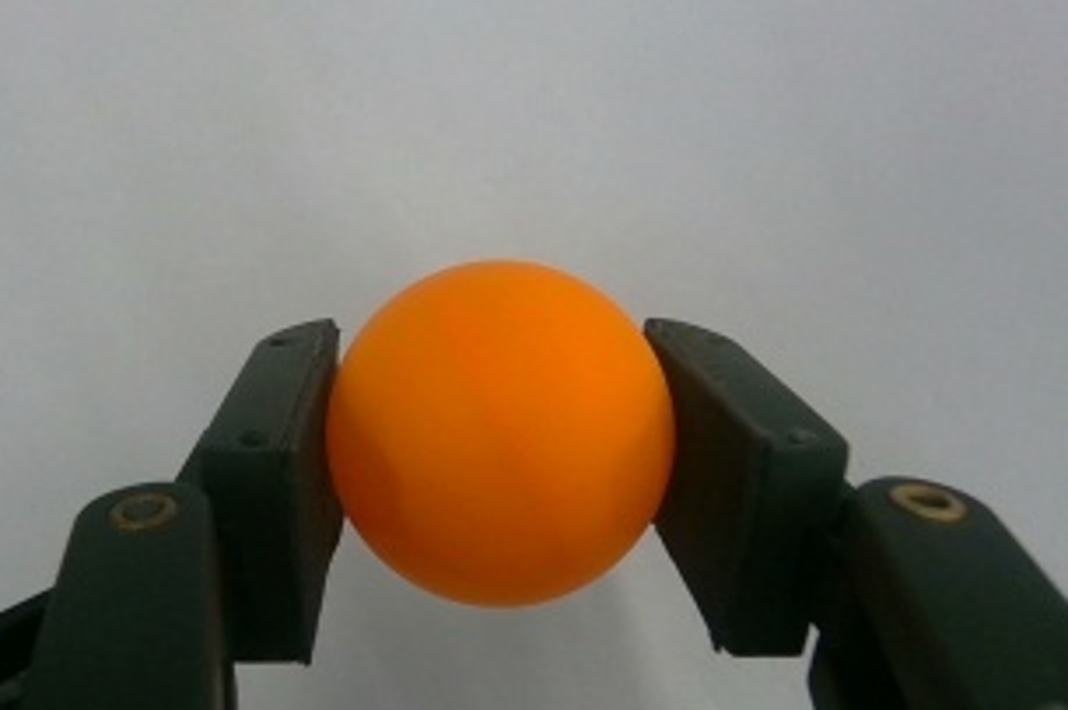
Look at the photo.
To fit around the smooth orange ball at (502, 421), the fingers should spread 0.04 meters.
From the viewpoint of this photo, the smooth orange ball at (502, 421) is 0.09 meters away.
